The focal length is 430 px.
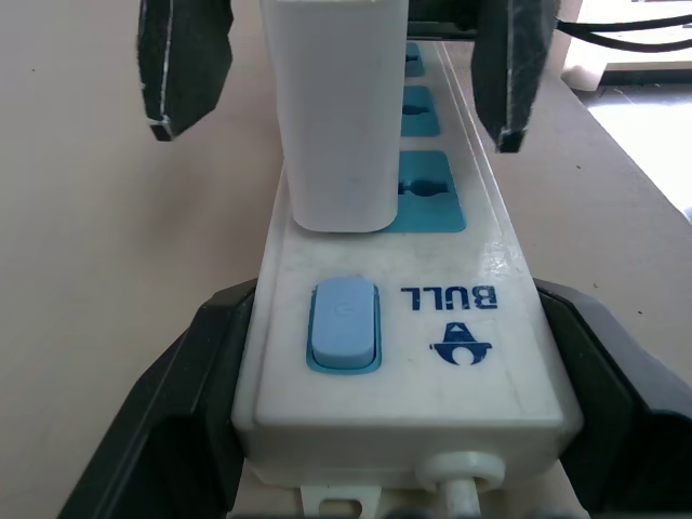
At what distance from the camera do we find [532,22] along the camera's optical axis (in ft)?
0.229

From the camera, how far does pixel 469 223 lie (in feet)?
0.319

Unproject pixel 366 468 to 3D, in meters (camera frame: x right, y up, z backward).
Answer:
(0.004, -0.038, -0.078)

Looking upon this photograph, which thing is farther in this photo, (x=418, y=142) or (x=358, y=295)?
(x=418, y=142)

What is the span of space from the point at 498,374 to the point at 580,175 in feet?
0.388

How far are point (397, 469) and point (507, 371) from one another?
2.8cm

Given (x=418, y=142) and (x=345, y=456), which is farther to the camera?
(x=418, y=142)

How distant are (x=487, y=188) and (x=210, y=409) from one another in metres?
0.082

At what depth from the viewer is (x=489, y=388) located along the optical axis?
0.070m

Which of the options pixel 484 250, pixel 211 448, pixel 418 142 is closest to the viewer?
pixel 211 448

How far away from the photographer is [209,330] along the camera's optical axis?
0.074 metres

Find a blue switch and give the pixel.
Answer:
(345,321)

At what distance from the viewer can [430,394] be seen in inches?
2.75

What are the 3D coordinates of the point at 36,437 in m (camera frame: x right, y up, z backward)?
(-0.071, -0.040, -0.096)

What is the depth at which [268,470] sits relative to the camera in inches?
3.13

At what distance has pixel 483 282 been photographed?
8.5 cm

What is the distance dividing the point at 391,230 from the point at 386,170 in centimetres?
1.5

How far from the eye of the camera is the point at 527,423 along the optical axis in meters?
0.066
